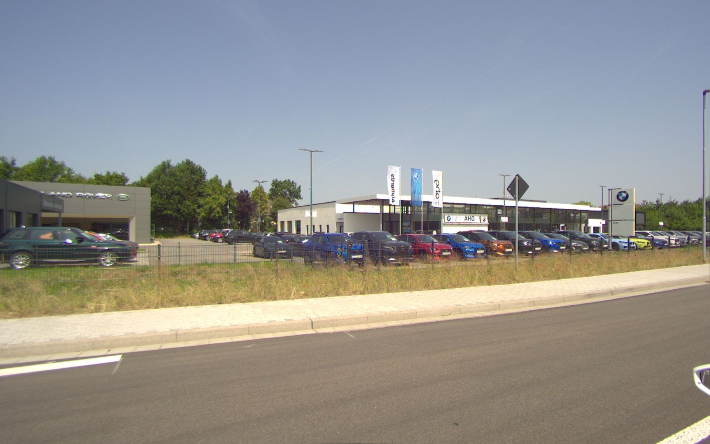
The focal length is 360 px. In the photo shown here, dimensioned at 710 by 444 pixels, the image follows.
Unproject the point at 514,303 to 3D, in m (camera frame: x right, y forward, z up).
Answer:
(3.36, 7.77, -1.61)

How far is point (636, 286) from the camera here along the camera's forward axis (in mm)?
10131

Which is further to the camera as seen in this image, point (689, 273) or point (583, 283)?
point (689, 273)

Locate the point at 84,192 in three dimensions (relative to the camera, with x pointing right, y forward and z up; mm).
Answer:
(-30341, 40361, 3376)

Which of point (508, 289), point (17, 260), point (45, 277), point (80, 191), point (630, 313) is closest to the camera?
point (630, 313)

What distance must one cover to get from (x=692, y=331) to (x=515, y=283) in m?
4.20

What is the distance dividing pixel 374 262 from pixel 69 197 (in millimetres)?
43527

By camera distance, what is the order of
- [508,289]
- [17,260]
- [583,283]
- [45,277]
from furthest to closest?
[17,260] > [45,277] > [583,283] > [508,289]

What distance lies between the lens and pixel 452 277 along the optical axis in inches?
378

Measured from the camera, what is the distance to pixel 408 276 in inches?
360

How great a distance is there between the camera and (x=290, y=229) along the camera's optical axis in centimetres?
7783

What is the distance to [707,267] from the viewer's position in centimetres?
1419

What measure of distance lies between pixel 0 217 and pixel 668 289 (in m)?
28.0

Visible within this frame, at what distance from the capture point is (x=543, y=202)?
65162 millimetres

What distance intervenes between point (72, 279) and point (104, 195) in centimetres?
3290

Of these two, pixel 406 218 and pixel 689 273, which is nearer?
pixel 689 273

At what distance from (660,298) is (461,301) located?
5.08m

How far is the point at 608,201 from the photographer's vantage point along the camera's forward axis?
87.3ft

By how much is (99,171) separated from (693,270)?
8927cm

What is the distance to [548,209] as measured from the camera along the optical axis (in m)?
68.6

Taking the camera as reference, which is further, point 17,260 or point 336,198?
point 336,198

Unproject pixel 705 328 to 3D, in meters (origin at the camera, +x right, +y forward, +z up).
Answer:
(5.60, 5.86, -1.61)

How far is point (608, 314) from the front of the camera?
6926 mm
